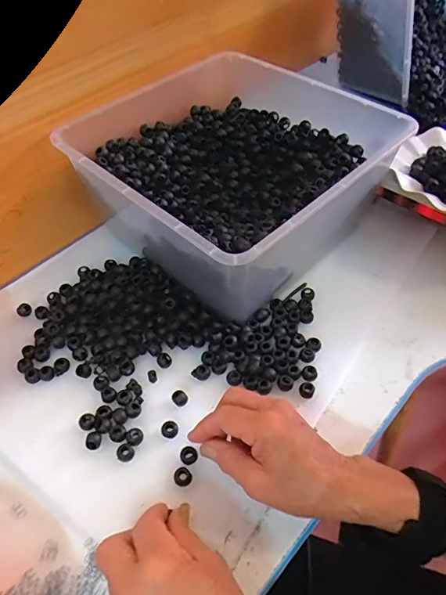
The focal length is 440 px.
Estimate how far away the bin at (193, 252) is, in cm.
52.2
